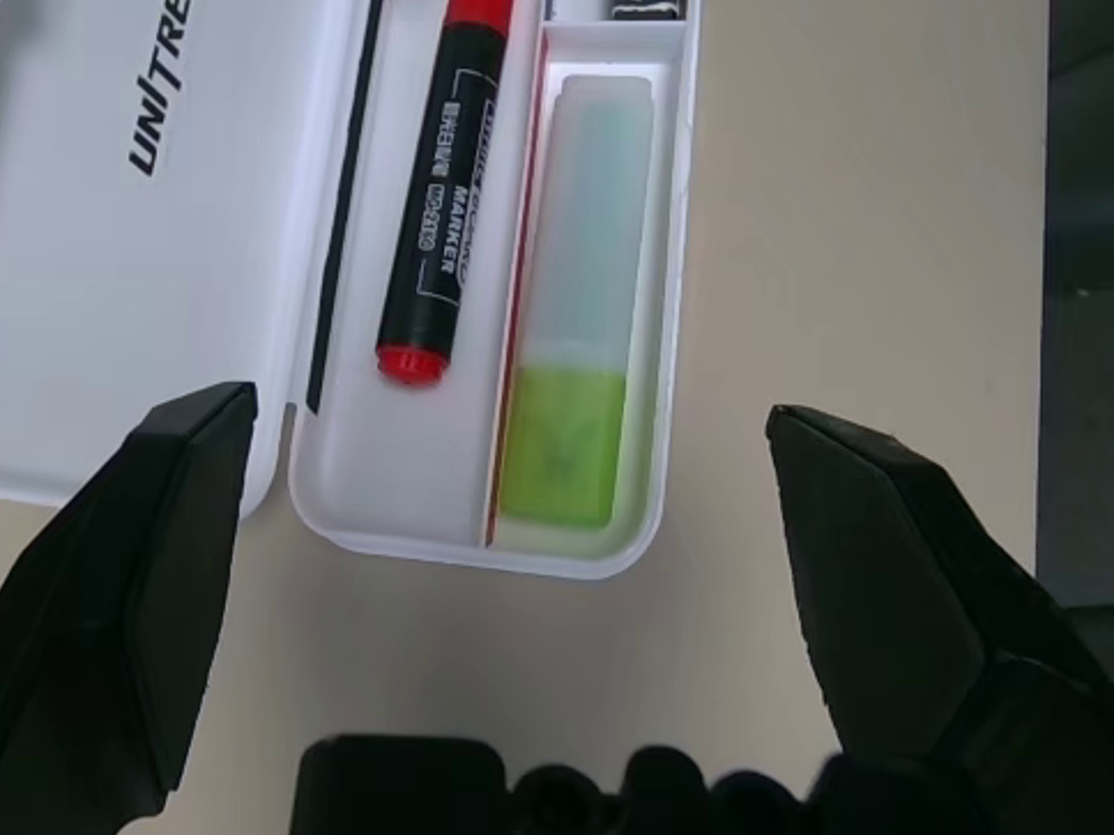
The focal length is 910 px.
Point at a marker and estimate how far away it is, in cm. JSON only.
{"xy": [433, 251], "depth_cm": 22.0}
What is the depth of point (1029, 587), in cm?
8.1
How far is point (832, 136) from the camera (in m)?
0.221
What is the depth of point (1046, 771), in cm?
7.2
